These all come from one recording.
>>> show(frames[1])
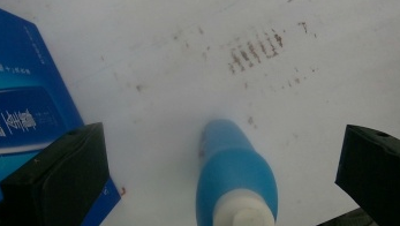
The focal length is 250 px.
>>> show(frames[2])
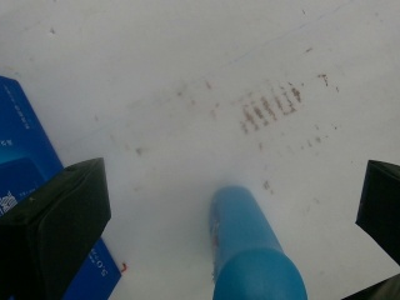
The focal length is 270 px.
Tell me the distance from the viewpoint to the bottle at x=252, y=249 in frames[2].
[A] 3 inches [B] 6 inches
B
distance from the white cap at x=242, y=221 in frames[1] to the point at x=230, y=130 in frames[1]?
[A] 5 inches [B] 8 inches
A
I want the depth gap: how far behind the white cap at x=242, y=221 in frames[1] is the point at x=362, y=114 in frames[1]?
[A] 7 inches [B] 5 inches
A
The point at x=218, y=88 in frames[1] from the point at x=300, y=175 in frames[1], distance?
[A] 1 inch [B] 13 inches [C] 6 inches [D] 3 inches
C
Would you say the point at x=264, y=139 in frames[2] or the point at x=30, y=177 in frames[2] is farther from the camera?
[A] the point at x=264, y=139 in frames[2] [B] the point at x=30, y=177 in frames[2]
A
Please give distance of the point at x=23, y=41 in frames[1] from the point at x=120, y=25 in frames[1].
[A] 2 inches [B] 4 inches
B
